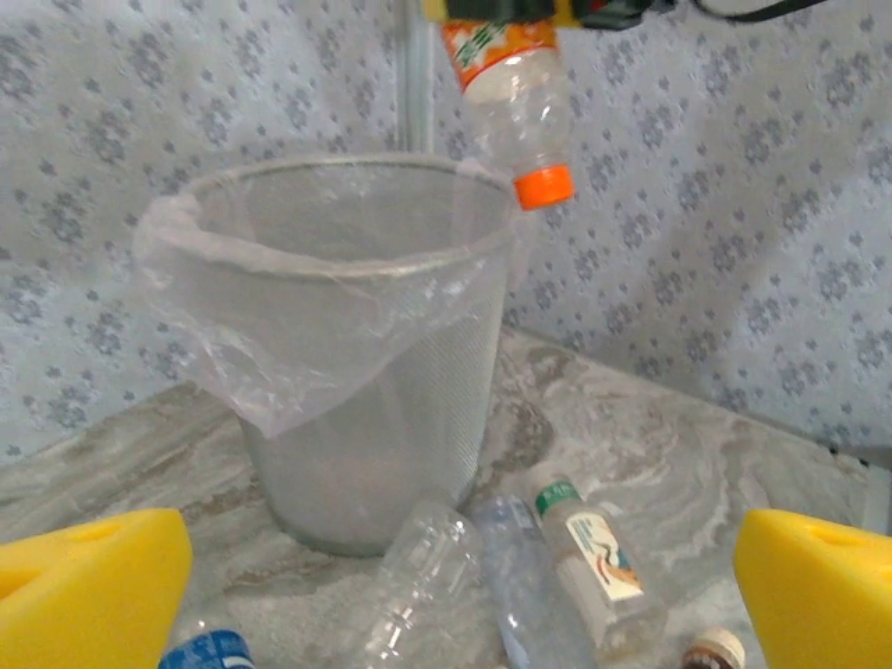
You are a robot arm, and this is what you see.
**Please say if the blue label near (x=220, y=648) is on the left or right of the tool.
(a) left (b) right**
a

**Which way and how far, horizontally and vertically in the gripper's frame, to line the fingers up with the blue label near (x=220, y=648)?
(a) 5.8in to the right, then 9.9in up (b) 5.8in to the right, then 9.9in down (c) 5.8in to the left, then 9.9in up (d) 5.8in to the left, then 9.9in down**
d

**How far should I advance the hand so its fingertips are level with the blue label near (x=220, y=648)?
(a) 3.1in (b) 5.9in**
b

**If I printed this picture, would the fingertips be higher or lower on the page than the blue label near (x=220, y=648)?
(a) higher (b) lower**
a

